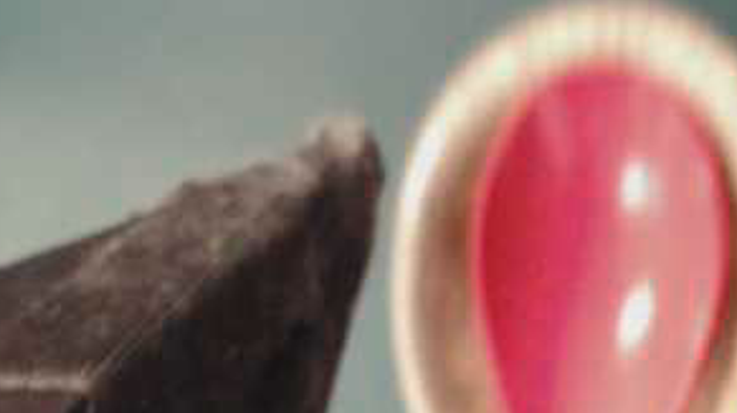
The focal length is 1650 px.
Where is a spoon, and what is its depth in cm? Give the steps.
Location: (598, 254)
Edges: (490, 361), (702, 361)
Size in the image = 702 - 490 = 212 px
Real size ~ 3.2 cm
Distance = focal length * real size / size in the image = 1650 * 3.2 / 212 = 24.9 cm
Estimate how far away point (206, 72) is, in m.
0.30
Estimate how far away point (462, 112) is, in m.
0.26
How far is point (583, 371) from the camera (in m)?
0.25
